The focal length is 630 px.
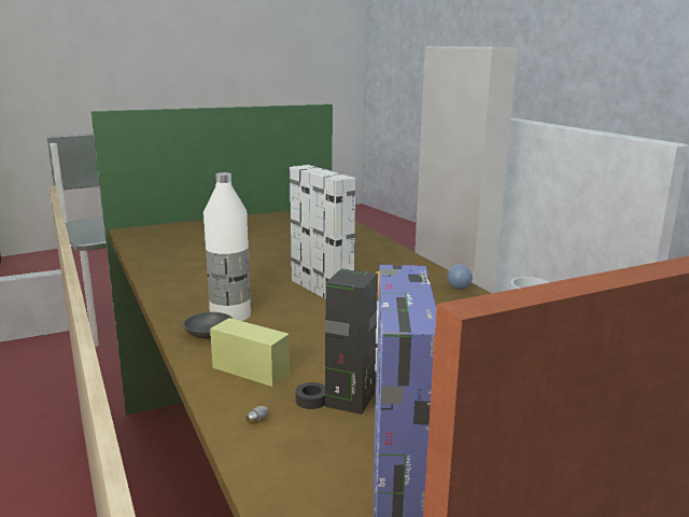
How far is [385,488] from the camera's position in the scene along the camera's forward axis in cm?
63.1

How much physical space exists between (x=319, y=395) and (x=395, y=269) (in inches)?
14.41

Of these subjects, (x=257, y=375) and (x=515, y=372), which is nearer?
(x=515, y=372)

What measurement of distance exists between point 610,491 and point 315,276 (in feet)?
3.728

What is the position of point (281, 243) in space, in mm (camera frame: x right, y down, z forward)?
(-188, -43, 1871)

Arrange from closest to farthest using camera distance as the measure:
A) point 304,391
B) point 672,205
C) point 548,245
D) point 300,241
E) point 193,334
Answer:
point 304,391, point 193,334, point 300,241, point 672,205, point 548,245

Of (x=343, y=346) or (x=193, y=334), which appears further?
(x=193, y=334)

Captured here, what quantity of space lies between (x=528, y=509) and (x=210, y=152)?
6.139ft

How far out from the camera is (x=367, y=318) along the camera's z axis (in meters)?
0.970

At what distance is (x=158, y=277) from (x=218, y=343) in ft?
1.765

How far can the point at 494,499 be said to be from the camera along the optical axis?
325mm

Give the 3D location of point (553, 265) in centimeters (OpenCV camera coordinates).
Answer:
(82.1, 2.7, 246.2)

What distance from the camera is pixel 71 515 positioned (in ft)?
5.689

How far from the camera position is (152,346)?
2.173 metres

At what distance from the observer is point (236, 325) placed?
1.135 meters

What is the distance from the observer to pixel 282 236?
6.383 feet

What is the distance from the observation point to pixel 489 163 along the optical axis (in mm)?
2352
